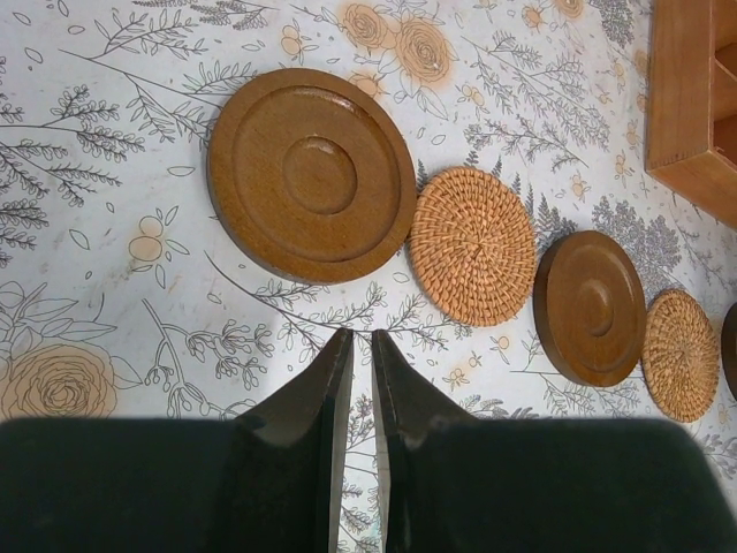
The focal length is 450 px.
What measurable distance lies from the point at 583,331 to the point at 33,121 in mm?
322

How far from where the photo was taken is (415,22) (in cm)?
27.6

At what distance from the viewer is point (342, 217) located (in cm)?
22.7

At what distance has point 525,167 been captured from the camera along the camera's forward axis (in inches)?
12.12

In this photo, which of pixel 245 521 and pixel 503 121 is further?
pixel 503 121

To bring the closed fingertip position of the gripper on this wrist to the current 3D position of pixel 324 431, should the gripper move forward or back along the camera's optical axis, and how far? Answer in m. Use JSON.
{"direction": "back", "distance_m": 0.078}

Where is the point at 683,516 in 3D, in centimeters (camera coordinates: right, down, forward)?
(2.1, 1.6, 3.0)

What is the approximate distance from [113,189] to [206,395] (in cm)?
9.6

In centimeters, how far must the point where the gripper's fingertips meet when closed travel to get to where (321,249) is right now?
8.0

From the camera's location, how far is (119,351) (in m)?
0.18

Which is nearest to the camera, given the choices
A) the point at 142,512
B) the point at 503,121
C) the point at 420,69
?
the point at 142,512

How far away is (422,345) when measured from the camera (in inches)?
9.83

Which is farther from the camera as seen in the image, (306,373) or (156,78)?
(156,78)

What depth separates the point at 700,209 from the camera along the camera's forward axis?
416 millimetres

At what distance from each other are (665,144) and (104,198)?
40.9cm

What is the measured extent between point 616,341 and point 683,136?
7.14 inches

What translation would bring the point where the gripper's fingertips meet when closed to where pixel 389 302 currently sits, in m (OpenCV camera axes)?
(0.014, -0.008, 0.094)

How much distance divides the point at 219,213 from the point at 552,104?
261 millimetres

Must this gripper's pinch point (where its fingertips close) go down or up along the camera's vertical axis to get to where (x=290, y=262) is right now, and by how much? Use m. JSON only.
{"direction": "up", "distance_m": 0.028}

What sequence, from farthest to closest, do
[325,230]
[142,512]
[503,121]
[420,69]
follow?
[503,121]
[420,69]
[325,230]
[142,512]

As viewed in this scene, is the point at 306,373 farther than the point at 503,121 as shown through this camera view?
No

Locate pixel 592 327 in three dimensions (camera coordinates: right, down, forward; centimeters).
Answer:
(15.4, 3.1, 31.1)

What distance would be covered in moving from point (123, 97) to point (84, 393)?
0.12 meters

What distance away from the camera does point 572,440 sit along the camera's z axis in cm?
3.3

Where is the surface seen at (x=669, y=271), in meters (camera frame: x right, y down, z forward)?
(0.254, -0.010, 0.378)

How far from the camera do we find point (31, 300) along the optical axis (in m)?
0.17

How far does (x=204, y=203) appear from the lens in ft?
0.67
